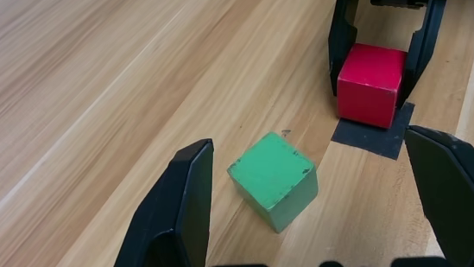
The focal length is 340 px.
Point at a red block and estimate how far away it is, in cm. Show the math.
Pixel: (369, 77)
Edges: (360, 121), (376, 46)
Span in the image = √((376 − 360)² + (121 − 46)²) = 77 px
True span ≈ 5.4 cm
Depth = focal length × true span ÷ span in the image = 340 × 5.4 ÷ 77 = 23.8 cm
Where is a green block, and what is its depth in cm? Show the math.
Pixel: (276, 180)
Edges: (247, 150), (305, 207)
Span in the image = √((305 − 247)² + (207 − 150)²) = 81 px
True span ≈ 5.3 cm
Depth = focal length × true span ÷ span in the image = 340 × 5.3 ÷ 81 = 22.2 cm
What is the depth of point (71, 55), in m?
0.36
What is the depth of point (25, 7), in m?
0.42
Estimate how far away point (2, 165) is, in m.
0.29
